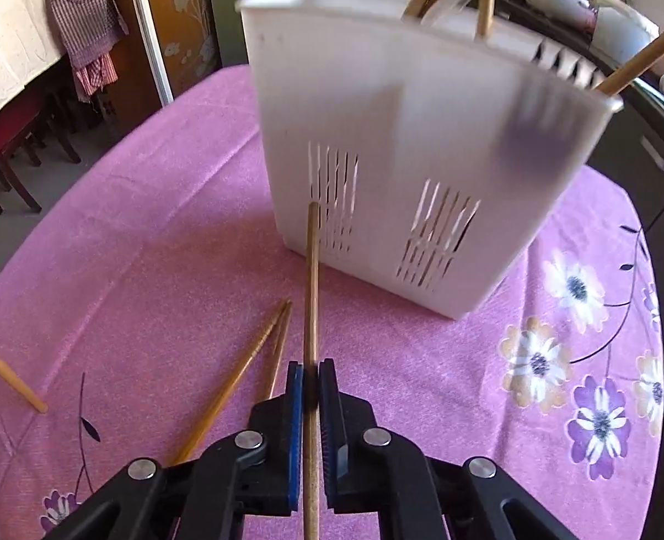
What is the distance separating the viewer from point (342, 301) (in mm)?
208

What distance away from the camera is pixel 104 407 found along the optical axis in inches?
6.26

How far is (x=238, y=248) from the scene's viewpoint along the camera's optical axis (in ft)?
0.747

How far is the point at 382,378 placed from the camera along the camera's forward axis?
181 millimetres

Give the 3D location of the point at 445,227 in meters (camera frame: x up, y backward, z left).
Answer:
(0.019, -0.145, -0.051)

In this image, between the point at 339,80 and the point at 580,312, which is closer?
the point at 339,80

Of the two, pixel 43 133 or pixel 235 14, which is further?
pixel 43 133

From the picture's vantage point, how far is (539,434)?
160 mm

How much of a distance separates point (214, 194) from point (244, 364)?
5.76 inches

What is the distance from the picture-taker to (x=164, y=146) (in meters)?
0.302

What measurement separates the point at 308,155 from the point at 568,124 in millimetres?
109

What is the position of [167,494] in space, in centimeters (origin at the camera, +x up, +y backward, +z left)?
(-5.1, -5.9, 3.7)

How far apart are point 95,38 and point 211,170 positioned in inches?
44.07

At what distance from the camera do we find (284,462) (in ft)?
0.238

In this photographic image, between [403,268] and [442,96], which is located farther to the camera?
[403,268]

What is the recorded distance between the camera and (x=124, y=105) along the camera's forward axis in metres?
1.105

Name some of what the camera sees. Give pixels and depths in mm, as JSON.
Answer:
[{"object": "white utensil holder", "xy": [396, 148], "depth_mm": 125}]

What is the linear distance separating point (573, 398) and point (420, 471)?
18.2cm
